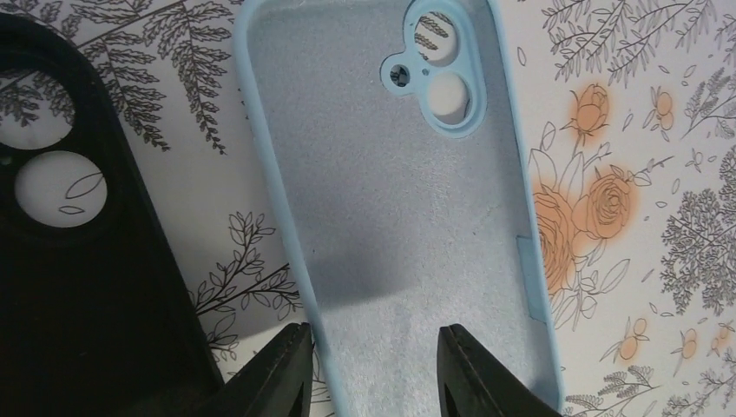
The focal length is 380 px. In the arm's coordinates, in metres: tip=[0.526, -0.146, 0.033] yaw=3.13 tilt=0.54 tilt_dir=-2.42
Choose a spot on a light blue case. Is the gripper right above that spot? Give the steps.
Light blue case: at (399, 190)
Going straight down, the gripper lands at: (353, 320)
Gap right in the image ≈ 0.014 m
Gap up in the image ≈ 0.038 m
Image right, in the arm's axes = (cos(yaw), sin(yaw)) = (cos(3.13), sin(3.13)) = (-1.000, 0.012)
Image up, in the arm's axes = (-sin(yaw), cos(yaw)) = (-0.012, -1.000)
Move = gap right × image right + gap up × image up = 0.014 × (-1.000, 0.012) + 0.038 × (-0.012, -1.000) = (-0.014, -0.038) m
Goal = tip + move = (0.526, -0.146) + (-0.014, -0.038) = (0.512, -0.184) m
Length of the move = √((-0.014)² + (-0.038)²) = 0.040 m
Lined up (within 0.02 m)? 0.040 ≥ 0.02, so no
